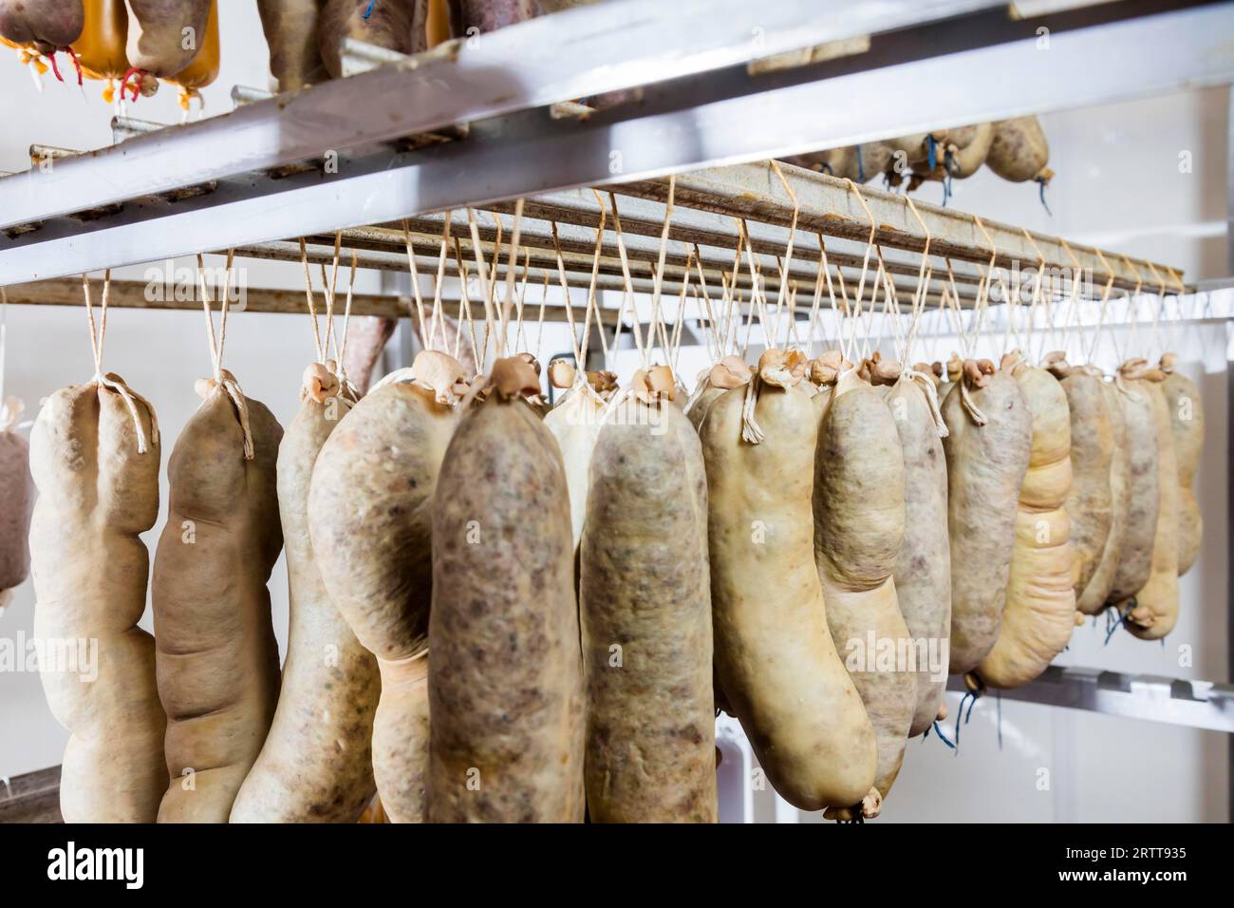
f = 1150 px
### For the pale sausage casing seen at (312, 666), is its width over 30 mm?
Yes

### The metal support bar seen at (888, 217) is how far from the camera? Measure in millimeters.
Around 1008 mm.

### From where this photo was taken, how far away is the pale sausage casing seen at (312, 666)? Measure in millimeters.
Roughly 840 mm.

